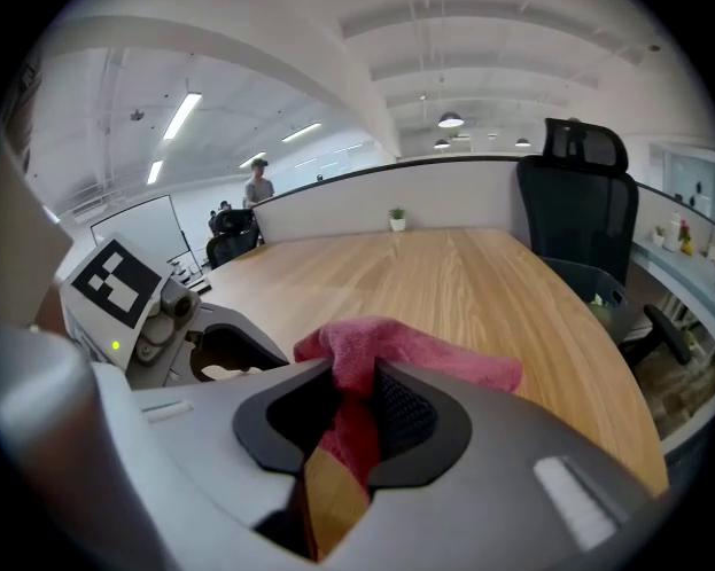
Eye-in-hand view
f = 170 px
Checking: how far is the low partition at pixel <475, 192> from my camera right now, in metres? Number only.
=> 0.503
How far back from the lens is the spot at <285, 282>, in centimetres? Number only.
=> 42.5
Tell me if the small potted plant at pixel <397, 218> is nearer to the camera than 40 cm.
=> Nope
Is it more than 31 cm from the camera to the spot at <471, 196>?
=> Yep
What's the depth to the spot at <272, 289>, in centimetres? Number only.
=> 40.4
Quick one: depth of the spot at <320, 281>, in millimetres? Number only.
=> 394
